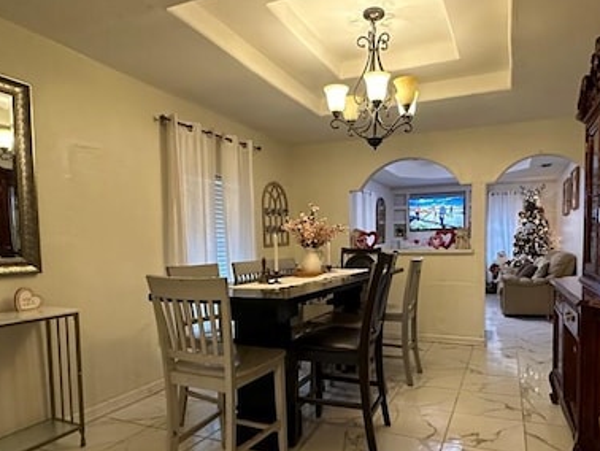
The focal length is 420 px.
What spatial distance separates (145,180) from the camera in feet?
11.1

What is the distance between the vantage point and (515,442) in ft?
6.95

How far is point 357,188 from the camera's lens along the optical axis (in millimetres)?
5009

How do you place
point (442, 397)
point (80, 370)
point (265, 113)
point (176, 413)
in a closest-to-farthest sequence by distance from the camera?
point (176, 413)
point (80, 370)
point (442, 397)
point (265, 113)

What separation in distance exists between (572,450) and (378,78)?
2.33 meters

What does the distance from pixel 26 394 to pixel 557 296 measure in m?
3.33

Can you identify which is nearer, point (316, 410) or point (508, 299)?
point (316, 410)

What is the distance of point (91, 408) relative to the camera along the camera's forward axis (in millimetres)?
2819

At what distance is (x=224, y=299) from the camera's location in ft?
5.67

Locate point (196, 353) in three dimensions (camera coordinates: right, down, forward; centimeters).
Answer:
(-45, 58, 186)

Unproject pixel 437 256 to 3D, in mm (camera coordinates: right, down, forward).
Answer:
(1568, 365, 4555)

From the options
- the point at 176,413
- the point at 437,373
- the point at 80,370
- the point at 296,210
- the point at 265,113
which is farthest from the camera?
the point at 296,210

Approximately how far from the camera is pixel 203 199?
3.74 metres

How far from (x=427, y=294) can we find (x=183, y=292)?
3419 millimetres

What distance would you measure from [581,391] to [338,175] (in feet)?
12.1

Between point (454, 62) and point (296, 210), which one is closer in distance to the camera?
point (454, 62)

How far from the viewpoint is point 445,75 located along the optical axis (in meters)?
3.51

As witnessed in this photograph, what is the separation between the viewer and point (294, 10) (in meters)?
2.83

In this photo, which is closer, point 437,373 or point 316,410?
point 316,410

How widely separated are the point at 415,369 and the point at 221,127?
113 inches

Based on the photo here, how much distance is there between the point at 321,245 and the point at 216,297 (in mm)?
1370

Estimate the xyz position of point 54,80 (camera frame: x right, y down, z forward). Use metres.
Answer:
(-1.47, -0.86, 2.86)

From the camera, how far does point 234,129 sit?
4.35 m
